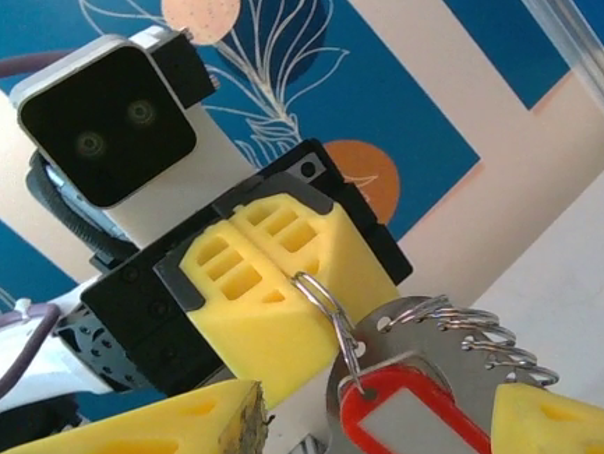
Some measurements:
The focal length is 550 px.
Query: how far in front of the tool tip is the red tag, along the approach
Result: 0.7 inches.
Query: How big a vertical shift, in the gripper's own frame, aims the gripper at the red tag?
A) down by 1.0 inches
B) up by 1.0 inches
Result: A
